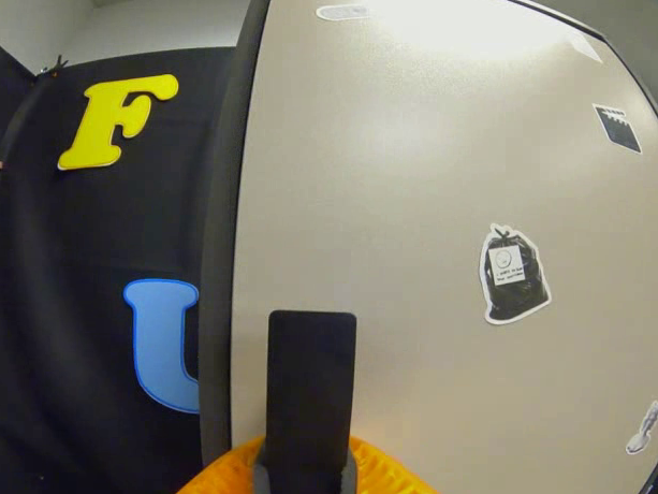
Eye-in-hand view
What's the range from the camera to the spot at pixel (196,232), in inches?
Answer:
23.9 inches
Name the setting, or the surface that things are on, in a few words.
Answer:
Indoors, at a smooth beige panel.
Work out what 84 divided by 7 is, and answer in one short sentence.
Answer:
84 divided by 7 is 12.
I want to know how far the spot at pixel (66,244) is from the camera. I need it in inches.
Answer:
21.8 inches
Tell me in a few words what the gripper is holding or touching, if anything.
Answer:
Nothing that can be clearly seen.
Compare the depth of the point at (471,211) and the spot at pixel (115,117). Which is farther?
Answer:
The spot at pixel (115,117)
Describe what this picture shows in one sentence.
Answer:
A wrist or gripper camera faces a smooth beige panel with several stickers on it, beside a dark cloth bearing a yellow letter F and a blue letter that looks like a U.
